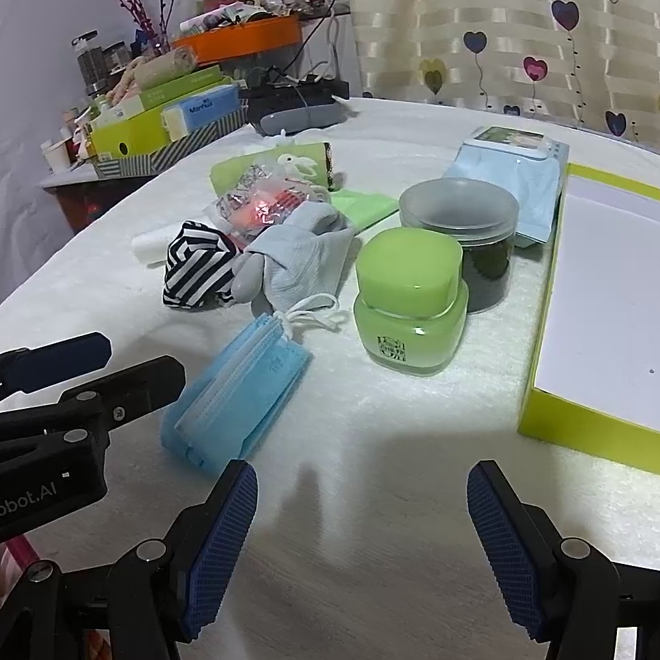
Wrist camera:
Suppose the lens faces north horizontally: is the grey lid at (473, 212) more to the east or west of the image centre?
east
Between the grey lid at (473, 212) and the image centre, which has the larger pixel x-coordinate, the centre or the object?
the object
